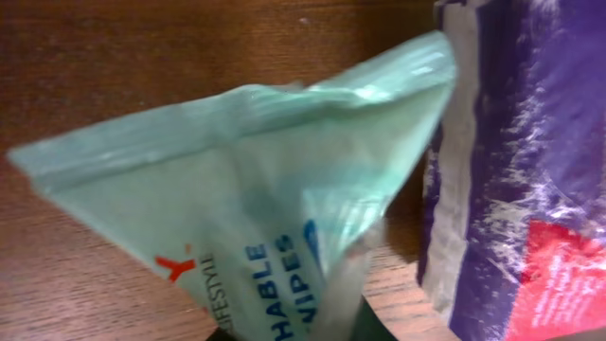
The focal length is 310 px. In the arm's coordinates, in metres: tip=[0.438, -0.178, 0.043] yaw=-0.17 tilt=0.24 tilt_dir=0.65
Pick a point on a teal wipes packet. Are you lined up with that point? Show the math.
Teal wipes packet: pixel (239, 183)
Spot straight below the gripper: (285, 214)
Error right in the picture ≈ -0.019 m
Error up in the picture ≈ 0.018 m
Picture right, in the arm's axes = (cos(yaw), sin(yaw)) = (cos(-0.17), sin(-0.17)) = (0.986, -0.169)
Picture up, in the arm's axes = (-sin(yaw), cos(yaw)) = (0.169, 0.986)
Move = error right * picture right + error up * picture up = -0.019 * (0.986, -0.169) + 0.018 * (0.169, 0.986) = (-0.016, 0.021) m
Target = tip + move = (0.438, -0.178) + (-0.016, 0.021) = (0.422, -0.157) m
Distance to move = sqrt((-0.016)^2 + 0.021^2) = 0.026 m
Lined up (within 0.02 m)? 0.026 >= 0.02, so no
